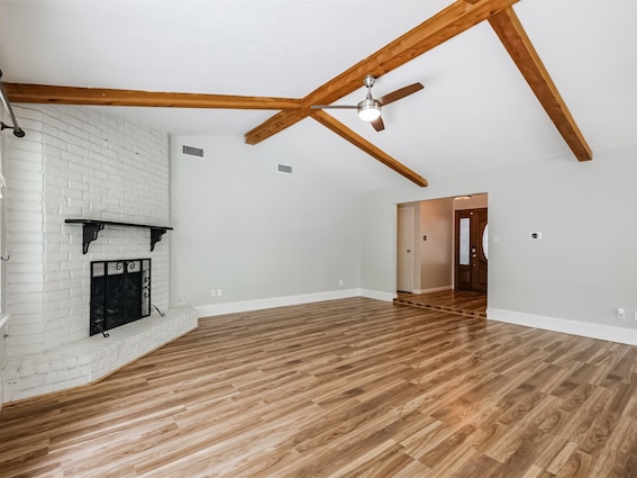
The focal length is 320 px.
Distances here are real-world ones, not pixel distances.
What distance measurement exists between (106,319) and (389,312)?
173 inches

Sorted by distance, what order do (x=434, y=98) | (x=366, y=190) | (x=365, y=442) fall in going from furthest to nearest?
(x=366, y=190)
(x=434, y=98)
(x=365, y=442)

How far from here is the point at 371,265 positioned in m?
7.46

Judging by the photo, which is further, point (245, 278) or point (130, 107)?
point (245, 278)

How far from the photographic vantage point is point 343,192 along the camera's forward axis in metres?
7.34

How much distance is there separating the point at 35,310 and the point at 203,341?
1783 mm

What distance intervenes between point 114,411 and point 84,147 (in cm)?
260

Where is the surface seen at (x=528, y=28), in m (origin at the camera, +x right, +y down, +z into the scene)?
(1.82, -1.83, 2.88)

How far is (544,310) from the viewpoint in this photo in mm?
4970

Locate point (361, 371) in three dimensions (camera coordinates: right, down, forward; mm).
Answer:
(409, 1291, 3162)

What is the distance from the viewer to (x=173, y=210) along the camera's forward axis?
4975 mm

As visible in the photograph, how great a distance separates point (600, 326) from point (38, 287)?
6.53 meters

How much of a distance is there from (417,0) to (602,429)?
338 centimetres

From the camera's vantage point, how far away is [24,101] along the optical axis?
9.05 feet

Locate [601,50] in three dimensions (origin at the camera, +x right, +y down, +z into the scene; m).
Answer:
(2.54, -1.70, 3.01)

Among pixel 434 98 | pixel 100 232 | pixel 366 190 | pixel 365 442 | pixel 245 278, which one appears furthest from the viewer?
pixel 366 190

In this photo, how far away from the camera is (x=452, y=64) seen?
3490 mm

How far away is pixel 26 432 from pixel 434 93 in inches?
194

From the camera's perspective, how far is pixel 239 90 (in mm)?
3610

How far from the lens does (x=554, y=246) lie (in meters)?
4.90

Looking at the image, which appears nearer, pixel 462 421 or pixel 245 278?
pixel 462 421

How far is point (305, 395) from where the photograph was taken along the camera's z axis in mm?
2654

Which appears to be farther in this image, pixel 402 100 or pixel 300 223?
pixel 300 223
